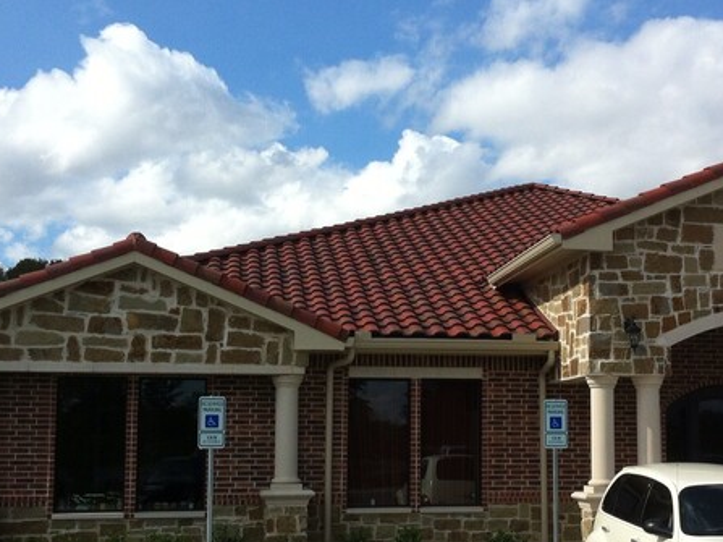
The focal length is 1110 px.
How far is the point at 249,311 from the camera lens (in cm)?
1510

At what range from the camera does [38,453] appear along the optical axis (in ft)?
49.9

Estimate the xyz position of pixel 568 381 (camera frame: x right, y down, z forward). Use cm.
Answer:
(302, 160, 1600)

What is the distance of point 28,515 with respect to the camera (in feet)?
49.5

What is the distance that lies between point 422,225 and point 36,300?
30.0 ft

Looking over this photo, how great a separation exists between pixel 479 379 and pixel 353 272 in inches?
133

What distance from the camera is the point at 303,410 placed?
16.0 m

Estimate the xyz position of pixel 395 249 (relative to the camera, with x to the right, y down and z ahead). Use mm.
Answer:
(623, -381, 20370)

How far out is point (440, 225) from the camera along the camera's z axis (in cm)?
2227

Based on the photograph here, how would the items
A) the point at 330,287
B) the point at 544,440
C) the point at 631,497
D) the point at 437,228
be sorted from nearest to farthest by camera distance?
the point at 631,497
the point at 544,440
the point at 330,287
the point at 437,228

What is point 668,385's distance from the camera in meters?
16.8

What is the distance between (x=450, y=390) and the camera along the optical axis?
1662 cm

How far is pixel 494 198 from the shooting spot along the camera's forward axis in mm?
24329

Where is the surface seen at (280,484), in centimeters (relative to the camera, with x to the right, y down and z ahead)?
(-108, 286, 1493)

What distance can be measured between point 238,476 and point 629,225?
6381 millimetres

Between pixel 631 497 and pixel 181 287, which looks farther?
pixel 181 287

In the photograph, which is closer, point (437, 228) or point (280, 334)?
point (280, 334)

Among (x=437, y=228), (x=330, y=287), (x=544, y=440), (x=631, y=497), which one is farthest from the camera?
(x=437, y=228)

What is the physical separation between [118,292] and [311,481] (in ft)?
12.4

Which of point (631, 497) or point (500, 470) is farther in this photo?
point (500, 470)

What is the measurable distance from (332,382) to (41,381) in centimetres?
395

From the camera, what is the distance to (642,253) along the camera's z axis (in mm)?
14909

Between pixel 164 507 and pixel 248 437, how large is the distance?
4.91 ft
